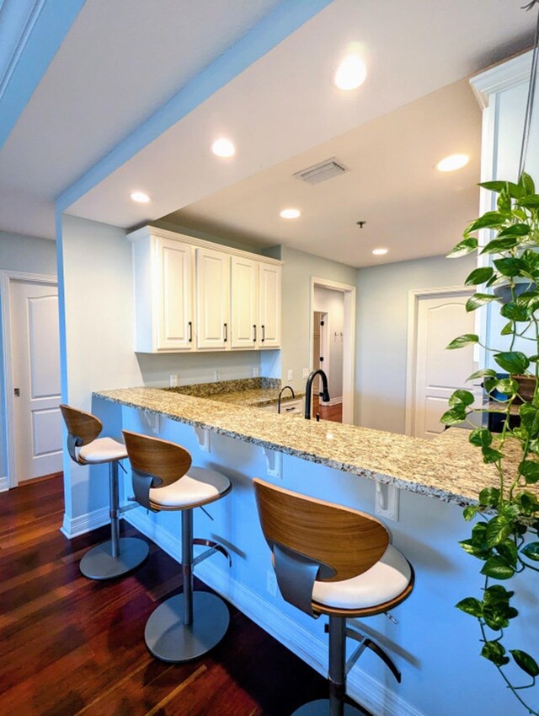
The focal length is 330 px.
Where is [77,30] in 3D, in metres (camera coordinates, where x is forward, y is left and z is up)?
(1.10, 0.63, 1.08)

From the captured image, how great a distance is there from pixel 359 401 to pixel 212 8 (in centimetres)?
466

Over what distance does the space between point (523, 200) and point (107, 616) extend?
2509mm

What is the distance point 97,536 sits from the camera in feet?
8.57

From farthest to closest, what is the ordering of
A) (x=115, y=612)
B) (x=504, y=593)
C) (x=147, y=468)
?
(x=115, y=612)
(x=147, y=468)
(x=504, y=593)

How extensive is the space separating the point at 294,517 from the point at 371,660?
94 cm

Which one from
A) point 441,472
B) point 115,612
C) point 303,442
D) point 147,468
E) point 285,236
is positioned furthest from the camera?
point 285,236

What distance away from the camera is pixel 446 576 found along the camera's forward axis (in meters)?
1.14

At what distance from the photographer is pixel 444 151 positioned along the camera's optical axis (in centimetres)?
189

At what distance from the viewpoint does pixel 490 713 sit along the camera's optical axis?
3.53ft

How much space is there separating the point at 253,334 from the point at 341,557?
275cm

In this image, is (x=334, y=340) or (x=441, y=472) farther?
(x=334, y=340)

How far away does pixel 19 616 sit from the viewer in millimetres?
1841

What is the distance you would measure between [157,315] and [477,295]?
2.41 meters

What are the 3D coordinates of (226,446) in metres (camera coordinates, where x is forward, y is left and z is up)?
(1.93, 0.25, -0.51)

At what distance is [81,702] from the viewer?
1.40 m

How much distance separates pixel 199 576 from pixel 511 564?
197cm

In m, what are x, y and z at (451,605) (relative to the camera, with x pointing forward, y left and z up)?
(1.14, -0.62, -0.84)

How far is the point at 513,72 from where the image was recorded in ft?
3.36

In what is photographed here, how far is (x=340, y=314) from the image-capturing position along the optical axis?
25.4 feet

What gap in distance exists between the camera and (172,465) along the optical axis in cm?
149

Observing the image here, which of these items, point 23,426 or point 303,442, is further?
point 23,426

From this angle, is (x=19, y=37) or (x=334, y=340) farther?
(x=334, y=340)
